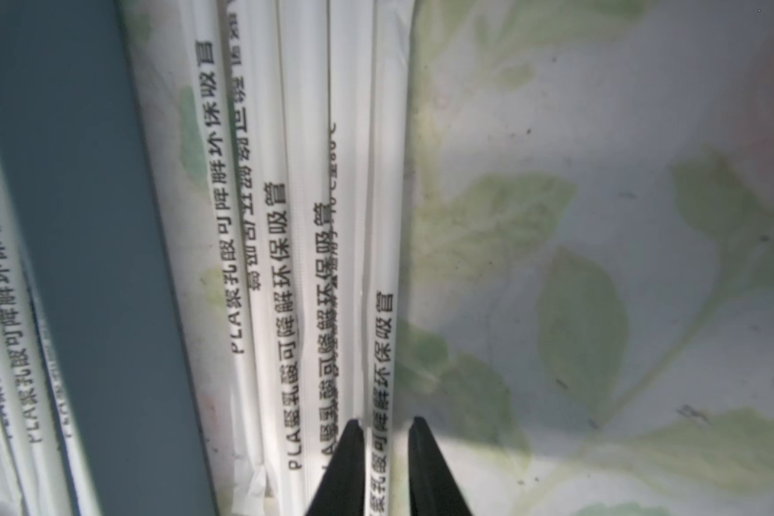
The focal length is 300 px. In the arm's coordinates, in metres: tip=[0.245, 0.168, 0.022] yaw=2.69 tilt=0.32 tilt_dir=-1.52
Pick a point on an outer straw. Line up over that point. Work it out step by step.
Outer straw: pixel (36, 456)
Going straight down, the gripper lands at: (381, 408)
Offset right in the picture ≈ -0.135 m
Offset up in the picture ≈ -0.027 m
Picture right, in the arm's axes = (cos(yaw), sin(yaw)) = (cos(2.69), sin(2.69)) = (-0.900, 0.436)
Picture up, in the arm's axes = (-sin(yaw), cos(yaw)) = (-0.436, -0.900)
Move = offset right × picture right + offset up × picture up = -0.135 × (-0.900, 0.436) + (-0.027) × (-0.436, -0.900) = (0.133, -0.035) m
Goal = tip + move = (0.245, 0.168) + (0.133, -0.035) = (0.378, 0.133) m
Length of the move = √(0.133² + (-0.035)²) = 0.138 m
Lined up to begin with (within 0.02 m)? 0.138 ≥ 0.02, so no
